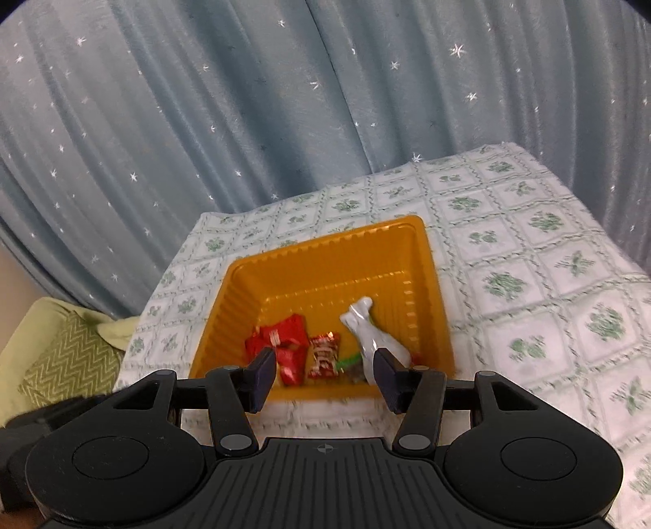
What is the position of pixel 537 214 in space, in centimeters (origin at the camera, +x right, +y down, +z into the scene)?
(30.4, -9.6, 35.1)

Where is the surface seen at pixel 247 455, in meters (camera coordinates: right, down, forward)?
(-0.016, 0.036, 0.054)

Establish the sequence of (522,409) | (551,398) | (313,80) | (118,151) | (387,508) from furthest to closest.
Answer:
(118,151) > (313,80) > (551,398) > (522,409) > (387,508)

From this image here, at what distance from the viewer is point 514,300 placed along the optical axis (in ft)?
0.955

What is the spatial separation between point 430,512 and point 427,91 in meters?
0.681

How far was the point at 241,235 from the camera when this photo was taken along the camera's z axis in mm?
627

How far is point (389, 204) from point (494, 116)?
1.047 feet

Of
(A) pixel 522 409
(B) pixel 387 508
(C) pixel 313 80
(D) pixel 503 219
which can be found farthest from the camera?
(C) pixel 313 80

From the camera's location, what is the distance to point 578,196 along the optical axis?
62.3cm

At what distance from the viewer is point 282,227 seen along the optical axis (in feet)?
1.911

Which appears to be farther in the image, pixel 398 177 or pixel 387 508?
pixel 398 177

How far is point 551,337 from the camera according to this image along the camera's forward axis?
243 mm

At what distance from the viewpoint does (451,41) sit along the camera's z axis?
406 millimetres

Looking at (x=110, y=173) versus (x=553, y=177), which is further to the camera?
(x=110, y=173)

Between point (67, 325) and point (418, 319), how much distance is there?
4.051 feet

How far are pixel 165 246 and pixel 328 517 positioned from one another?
3.091ft

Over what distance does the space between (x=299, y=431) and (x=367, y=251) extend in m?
0.227

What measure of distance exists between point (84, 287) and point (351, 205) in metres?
1.149

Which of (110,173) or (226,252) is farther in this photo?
(110,173)

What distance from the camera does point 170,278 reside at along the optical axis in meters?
0.610

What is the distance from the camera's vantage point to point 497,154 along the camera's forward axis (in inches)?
19.40

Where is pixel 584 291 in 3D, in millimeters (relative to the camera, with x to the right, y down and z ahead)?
(292, 11, 250)

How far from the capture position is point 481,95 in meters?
0.470
